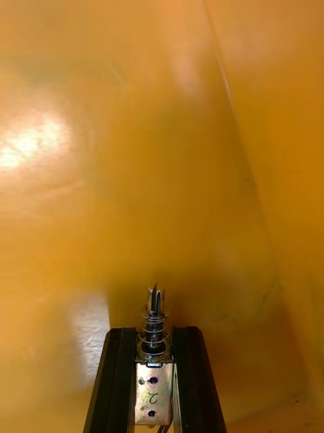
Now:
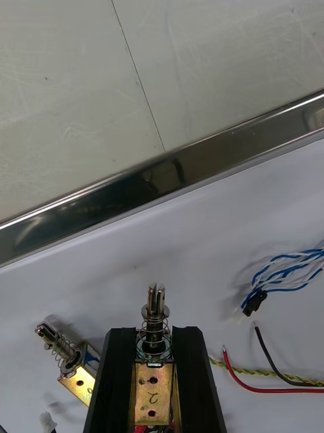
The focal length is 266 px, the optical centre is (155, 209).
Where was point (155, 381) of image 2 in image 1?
moved
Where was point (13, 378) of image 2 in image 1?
out of view
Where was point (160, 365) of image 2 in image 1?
moved
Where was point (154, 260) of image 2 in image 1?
out of view
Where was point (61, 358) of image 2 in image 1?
out of view
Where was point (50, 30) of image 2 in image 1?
out of view
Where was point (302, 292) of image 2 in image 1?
out of view
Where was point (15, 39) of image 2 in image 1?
out of view
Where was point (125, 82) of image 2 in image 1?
out of view
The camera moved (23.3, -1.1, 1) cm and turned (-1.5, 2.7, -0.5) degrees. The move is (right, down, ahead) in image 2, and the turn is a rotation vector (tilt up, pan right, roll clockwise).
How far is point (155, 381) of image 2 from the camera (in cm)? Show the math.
Same point in image 1: it moved, so can't triangulate
Depth by eye ≈ 9.0 cm
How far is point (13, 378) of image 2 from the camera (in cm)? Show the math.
Same point in image 1: out of view, so can't triangulate
Depth by eye ≈ 13.0 cm
